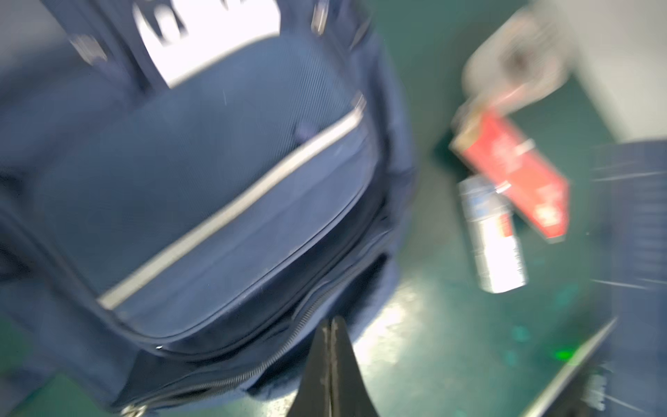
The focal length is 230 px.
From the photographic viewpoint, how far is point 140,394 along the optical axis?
15.9 centimetres

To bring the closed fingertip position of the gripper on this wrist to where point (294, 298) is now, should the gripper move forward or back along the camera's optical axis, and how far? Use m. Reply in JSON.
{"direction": "forward", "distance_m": 0.093}

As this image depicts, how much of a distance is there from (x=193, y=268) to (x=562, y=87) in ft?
1.670

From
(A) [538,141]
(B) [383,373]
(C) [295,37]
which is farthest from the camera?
(A) [538,141]

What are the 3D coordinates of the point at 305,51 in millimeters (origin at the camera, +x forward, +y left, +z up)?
(201, 22, 122)

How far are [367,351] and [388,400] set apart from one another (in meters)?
0.054

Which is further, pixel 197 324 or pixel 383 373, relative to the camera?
pixel 383 373

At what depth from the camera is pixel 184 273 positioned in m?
0.167

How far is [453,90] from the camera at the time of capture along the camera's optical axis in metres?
0.299

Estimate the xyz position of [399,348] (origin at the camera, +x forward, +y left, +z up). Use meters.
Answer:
(0.254, -0.075, -0.148)

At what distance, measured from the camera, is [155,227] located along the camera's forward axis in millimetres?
168

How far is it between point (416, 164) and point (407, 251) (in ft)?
0.316

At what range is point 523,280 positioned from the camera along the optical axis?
0.953 feet

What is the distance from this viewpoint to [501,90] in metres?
0.263

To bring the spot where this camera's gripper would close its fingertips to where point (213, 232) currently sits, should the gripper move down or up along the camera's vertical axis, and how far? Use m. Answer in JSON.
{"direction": "up", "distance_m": 0.030}

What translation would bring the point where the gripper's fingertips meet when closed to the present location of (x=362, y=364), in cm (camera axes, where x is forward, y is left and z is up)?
(15.1, -3.5, -10.8)

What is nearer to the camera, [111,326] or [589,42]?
[111,326]

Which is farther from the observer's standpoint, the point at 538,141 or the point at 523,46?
the point at 538,141

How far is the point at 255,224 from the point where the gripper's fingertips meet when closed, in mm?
107

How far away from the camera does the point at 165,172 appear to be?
0.173 m

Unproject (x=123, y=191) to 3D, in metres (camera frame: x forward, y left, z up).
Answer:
(0.168, 0.149, 0.008)

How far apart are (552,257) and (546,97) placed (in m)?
0.208

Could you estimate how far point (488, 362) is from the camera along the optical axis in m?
0.273

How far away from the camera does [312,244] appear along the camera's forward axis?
188 mm

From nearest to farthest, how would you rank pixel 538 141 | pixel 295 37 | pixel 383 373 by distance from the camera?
pixel 295 37 → pixel 383 373 → pixel 538 141

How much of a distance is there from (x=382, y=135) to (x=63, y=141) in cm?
24.6

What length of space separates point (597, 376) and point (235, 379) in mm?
436
